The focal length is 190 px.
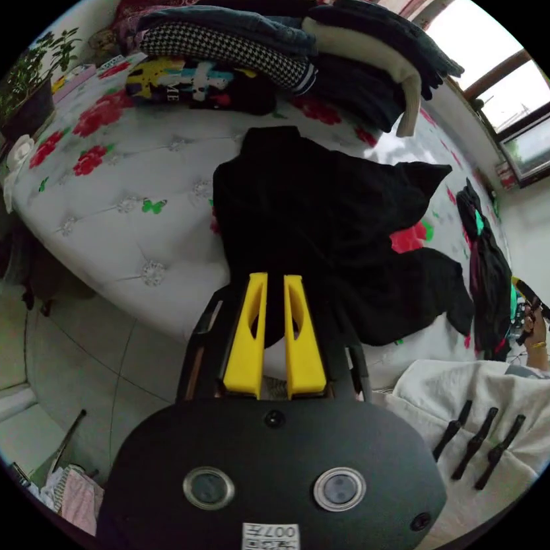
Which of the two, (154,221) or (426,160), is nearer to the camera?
(154,221)

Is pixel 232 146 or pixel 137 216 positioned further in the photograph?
pixel 232 146

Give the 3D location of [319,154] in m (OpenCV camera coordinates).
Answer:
(0.090, -0.249, 0.333)

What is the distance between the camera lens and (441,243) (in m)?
0.425

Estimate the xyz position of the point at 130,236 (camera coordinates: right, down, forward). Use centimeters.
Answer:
(-21.6, -5.7, 22.6)

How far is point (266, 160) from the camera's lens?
0.973 ft

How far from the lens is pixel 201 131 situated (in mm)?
292

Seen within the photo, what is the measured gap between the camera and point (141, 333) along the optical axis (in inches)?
37.16

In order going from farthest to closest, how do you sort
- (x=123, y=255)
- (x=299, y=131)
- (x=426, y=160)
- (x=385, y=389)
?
1. (x=426, y=160)
2. (x=299, y=131)
3. (x=385, y=389)
4. (x=123, y=255)

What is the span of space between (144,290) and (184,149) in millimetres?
259

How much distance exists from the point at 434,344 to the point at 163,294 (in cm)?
59.8

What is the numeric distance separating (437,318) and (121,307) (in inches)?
26.53

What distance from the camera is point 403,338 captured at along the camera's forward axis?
1.040ft

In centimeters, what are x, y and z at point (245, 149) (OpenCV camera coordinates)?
(-5.6, -23.4, 30.0)

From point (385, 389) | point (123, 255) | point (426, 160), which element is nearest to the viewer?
point (123, 255)

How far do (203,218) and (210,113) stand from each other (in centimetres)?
27.7

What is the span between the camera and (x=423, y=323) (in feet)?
1.023

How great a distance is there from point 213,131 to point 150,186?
17.3cm

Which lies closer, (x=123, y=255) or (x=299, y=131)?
(x=123, y=255)

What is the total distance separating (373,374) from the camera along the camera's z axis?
28.4 cm

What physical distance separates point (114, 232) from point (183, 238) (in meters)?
0.119

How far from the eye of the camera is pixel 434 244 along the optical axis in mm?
408

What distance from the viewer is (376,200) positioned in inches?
13.11
